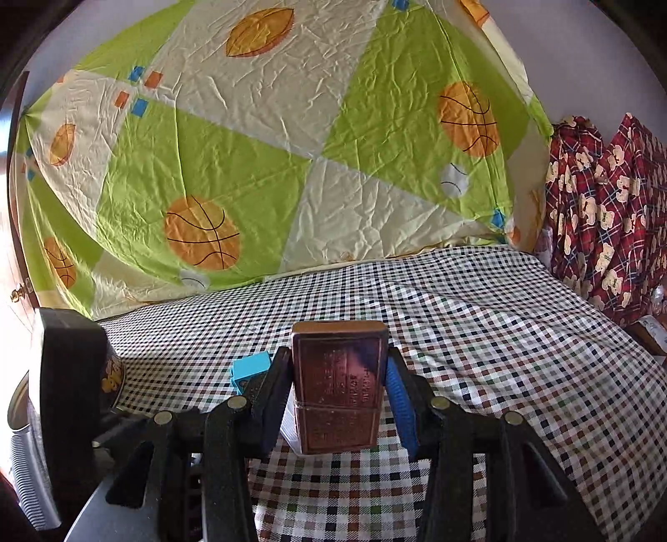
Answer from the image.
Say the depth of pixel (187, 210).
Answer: 40.1 centimeters
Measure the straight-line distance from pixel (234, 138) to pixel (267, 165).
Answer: 8.0 centimeters
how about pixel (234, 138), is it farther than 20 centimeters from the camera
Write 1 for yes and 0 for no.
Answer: 1
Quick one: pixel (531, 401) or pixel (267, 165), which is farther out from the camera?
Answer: pixel (267, 165)
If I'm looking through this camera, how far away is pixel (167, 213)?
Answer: 39.6 centimeters
